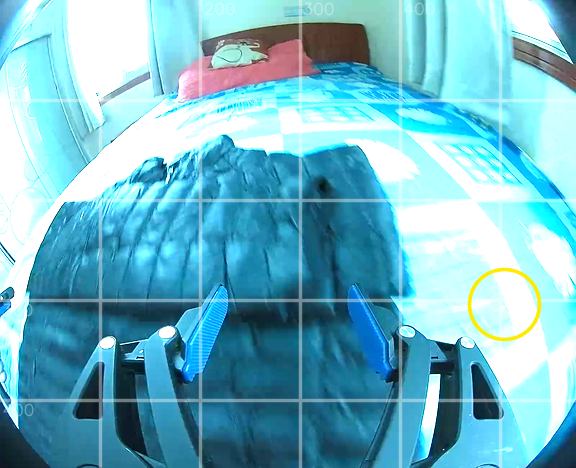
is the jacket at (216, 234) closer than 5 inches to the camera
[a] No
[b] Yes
a
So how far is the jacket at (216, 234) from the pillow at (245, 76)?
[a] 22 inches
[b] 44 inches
b
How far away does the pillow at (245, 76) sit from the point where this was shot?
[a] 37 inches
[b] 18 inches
a
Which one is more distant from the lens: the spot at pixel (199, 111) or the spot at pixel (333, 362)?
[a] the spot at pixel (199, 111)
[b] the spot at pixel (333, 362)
a
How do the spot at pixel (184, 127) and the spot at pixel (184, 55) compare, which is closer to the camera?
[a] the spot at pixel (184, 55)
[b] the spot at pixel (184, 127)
b
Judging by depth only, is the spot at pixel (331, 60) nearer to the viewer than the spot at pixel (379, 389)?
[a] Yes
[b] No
b
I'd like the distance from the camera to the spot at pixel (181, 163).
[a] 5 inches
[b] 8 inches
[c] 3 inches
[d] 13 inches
d
